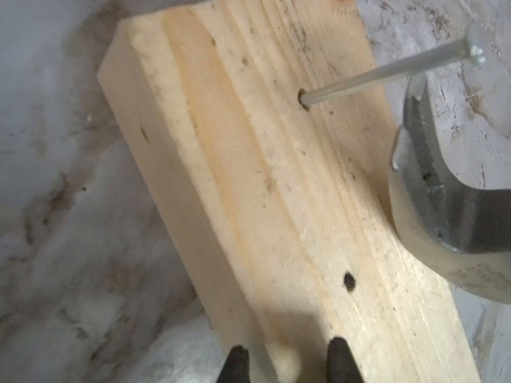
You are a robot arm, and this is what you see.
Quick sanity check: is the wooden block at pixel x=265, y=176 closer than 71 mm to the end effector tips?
Yes
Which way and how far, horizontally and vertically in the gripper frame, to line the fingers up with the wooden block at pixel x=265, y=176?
Left by 2 mm, up by 45 mm
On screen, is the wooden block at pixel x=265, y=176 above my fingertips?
Yes
